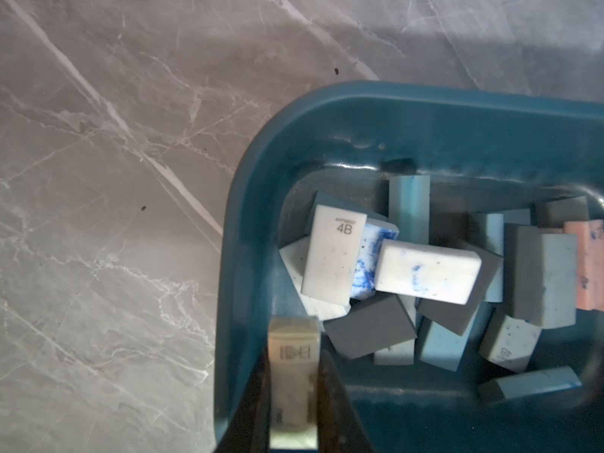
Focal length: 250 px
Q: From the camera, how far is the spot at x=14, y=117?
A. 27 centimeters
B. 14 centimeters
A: B.
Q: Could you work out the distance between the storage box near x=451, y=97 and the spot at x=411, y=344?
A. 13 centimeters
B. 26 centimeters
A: A.
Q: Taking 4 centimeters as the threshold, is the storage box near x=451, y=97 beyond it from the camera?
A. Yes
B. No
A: A.
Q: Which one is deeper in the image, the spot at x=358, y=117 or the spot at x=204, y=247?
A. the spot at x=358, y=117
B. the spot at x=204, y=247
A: B.
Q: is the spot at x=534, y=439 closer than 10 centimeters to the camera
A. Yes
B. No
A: B.
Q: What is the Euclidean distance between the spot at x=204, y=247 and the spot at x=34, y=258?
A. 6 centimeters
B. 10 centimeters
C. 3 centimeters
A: B.
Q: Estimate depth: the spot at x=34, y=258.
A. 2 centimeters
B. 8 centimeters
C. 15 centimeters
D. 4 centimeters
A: C.
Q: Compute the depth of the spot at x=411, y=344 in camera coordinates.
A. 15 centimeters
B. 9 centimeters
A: A.
